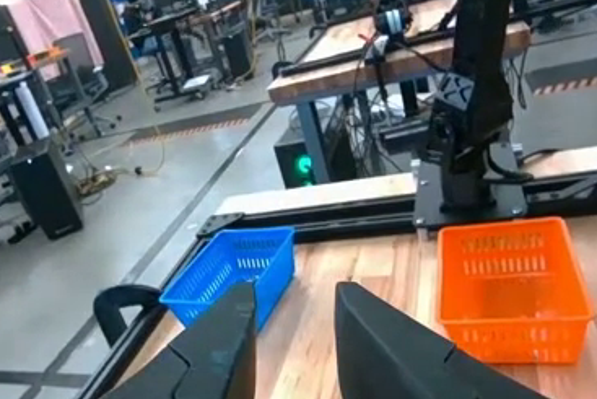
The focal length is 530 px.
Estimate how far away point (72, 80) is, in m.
5.172
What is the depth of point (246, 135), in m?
4.292
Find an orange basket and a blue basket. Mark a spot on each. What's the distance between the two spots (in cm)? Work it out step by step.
Orange basket: pixel (514, 305), depth ≈ 49.7 cm
Blue basket: pixel (246, 254), depth ≈ 69.1 cm
Difference across the image ≈ 25.9 cm
Depth difference = 69.1 - 49.7 = 19.4 cm
Distance = sqrt(difference across the image^2 + depth difference^2) = sqrt(25.9^2 + 19.4^2) = 32.4 cm
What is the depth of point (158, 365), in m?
0.069
